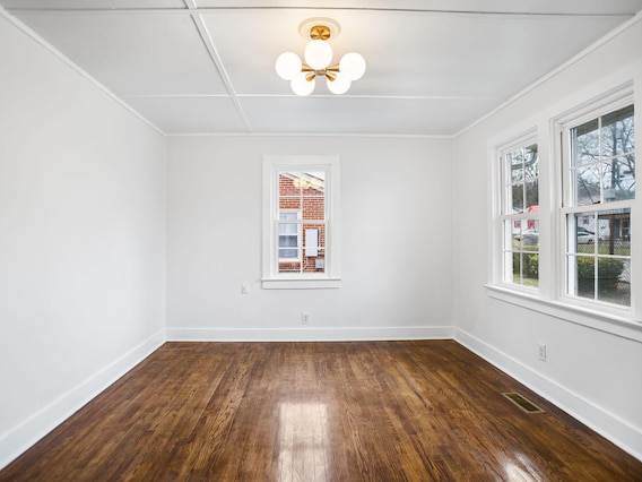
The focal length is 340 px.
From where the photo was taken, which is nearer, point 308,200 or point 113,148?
point 113,148

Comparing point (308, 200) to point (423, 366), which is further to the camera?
point (308, 200)

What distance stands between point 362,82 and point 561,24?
1.29 metres

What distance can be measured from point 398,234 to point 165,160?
117 inches

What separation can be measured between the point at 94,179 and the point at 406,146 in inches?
132

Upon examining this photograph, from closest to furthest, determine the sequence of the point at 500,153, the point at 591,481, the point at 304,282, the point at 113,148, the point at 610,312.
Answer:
the point at 591,481 → the point at 610,312 → the point at 113,148 → the point at 500,153 → the point at 304,282

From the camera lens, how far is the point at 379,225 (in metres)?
4.26

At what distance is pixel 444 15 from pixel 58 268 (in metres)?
2.92

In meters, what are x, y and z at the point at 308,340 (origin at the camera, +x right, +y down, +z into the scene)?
(-0.16, 1.20, 4.15)

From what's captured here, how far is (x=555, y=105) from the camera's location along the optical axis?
266cm

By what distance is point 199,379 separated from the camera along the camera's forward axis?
2988mm

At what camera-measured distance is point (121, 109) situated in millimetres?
3083

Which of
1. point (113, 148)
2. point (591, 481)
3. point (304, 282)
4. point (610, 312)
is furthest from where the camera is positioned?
point (304, 282)

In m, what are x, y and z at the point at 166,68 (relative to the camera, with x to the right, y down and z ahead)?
(-1.15, -1.28, 2.50)

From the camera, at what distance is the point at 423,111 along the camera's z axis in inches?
137

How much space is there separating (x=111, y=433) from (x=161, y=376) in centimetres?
91

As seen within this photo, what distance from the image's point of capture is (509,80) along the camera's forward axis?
282 centimetres

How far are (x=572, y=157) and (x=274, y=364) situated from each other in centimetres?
306

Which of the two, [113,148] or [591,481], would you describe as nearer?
[591,481]

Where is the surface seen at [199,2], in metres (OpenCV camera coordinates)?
(-0.66, -1.30, 1.84)

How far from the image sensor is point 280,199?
14.1 ft

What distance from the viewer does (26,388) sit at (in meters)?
2.00

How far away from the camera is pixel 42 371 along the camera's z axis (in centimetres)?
212
